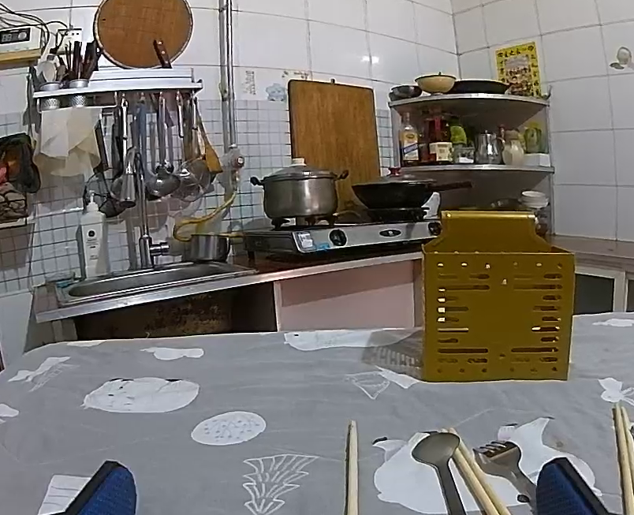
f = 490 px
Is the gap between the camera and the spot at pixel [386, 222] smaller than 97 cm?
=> No
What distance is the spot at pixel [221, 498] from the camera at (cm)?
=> 27.7 cm
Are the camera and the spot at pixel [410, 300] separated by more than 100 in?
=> No
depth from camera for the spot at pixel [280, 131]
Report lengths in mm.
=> 1914 mm
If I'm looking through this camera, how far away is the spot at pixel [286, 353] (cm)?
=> 55.8 cm
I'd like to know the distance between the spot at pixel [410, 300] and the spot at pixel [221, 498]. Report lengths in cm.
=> 140.2 cm
